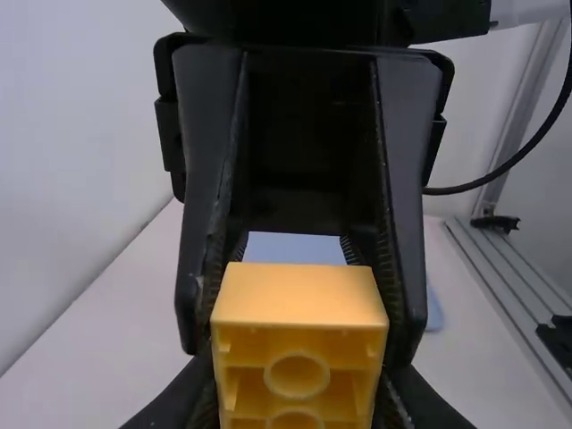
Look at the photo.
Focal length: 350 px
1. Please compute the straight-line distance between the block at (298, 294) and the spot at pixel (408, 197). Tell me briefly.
~3.0 cm
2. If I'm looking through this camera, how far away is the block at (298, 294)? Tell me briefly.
Roughly 6.9 cm from the viewpoint.
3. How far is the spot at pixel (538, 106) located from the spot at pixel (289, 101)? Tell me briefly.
Approximately 88.6 cm.
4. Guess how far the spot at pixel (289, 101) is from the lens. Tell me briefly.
Roughly 11.4 cm.
